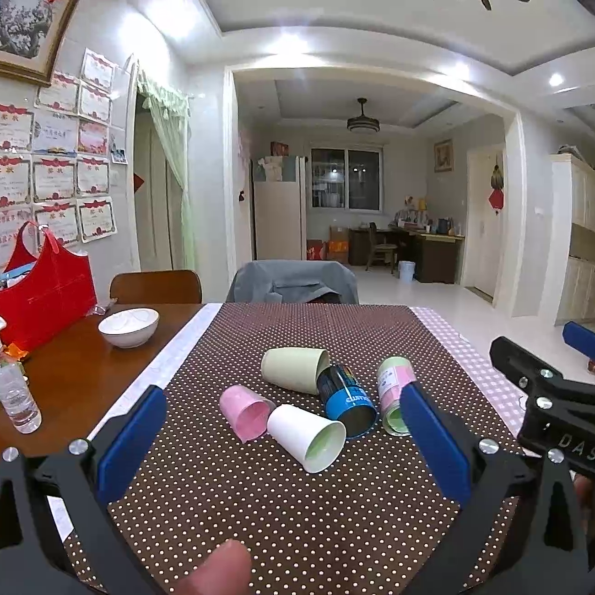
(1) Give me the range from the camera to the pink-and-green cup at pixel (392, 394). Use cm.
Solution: Roughly 36.7 cm
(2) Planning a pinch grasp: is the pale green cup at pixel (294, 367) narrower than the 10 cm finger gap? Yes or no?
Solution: Yes
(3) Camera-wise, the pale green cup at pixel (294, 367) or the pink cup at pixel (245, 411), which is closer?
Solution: The pink cup
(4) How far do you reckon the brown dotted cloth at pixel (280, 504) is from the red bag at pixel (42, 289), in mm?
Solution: Roughly 844 mm
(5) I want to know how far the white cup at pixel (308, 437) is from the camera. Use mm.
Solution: Roughly 296 mm
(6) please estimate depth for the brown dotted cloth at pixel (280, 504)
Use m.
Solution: Roughly 0.266 m
